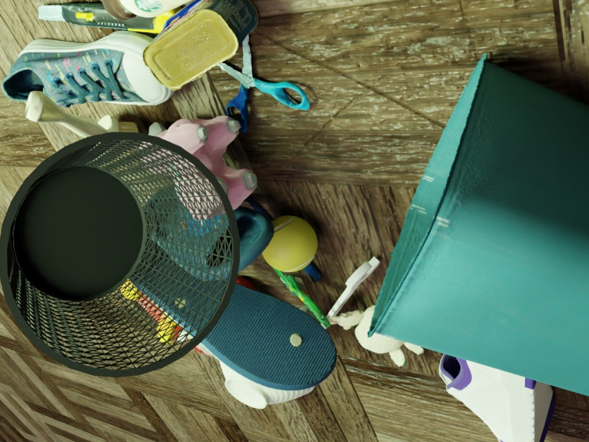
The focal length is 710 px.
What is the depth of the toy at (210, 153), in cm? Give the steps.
Edge pixels: (155, 122), (244, 201)
True size across the view ≈ 13.1 cm
Size in the image = √((244 - 155)² + (201 - 122)²) = 119 px
Distance from the camera = focal length × true size / size in the image = 710 × 13.1 / 119 = 78.2 cm
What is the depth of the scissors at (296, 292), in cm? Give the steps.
Edge pixels: (274, 265), (327, 328)
True size across the view ≈ 10.2 cm
Size in the image = √((327 - 274)² + (328 - 265)²) = 82 px
Distance from the camera = focal length × true size / size in the image = 710 × 10.2 / 82 = 88.3 cm
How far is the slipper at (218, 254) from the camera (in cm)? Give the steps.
Edge pixels: (184, 228), (273, 228)
True size across the view ≈ 10.5 cm
Size in the image = 273 - 184 = 89 px
Distance from the camera = focal length × true size / size in the image = 710 × 10.5 / 89 = 83.8 cm
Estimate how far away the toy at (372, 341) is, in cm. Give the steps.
Edge pixels: (329, 317), (423, 351)
True size across the view ≈ 12.2 cm
Size in the image = √((423 - 329)² + (351 - 317)²) = 100 px
Distance from the camera = focal length × true size / size in the image = 710 × 12.2 / 100 = 86.6 cm
